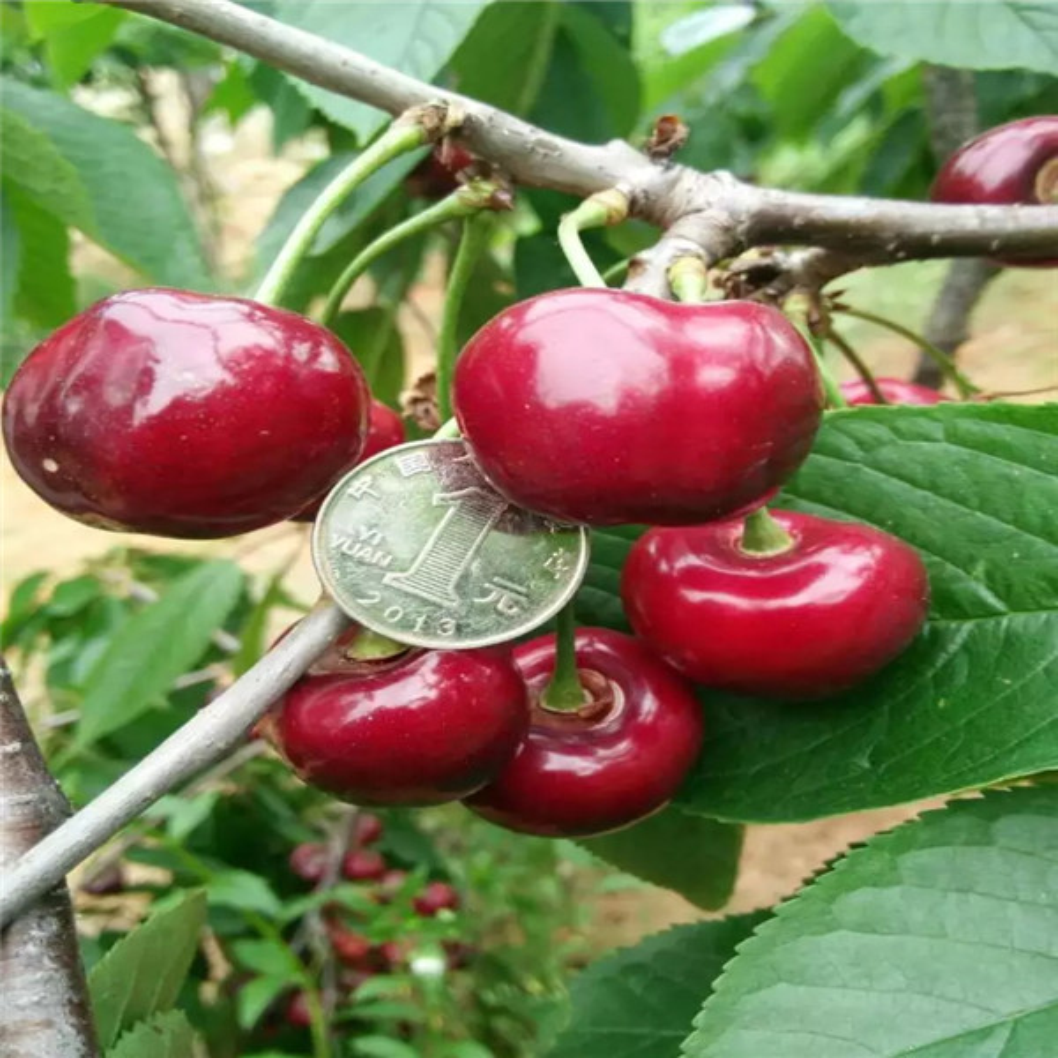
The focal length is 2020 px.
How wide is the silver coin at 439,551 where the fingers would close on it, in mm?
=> Approximately 24 mm.
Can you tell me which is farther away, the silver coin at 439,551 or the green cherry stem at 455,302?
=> Probably the green cherry stem.
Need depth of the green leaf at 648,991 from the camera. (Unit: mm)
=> The camera is 260 mm from the green leaf at 648,991.
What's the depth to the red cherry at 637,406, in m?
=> I'd say 0.173 m.
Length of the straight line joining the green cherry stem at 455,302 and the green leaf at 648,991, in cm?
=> My estimate is 9.5 cm.
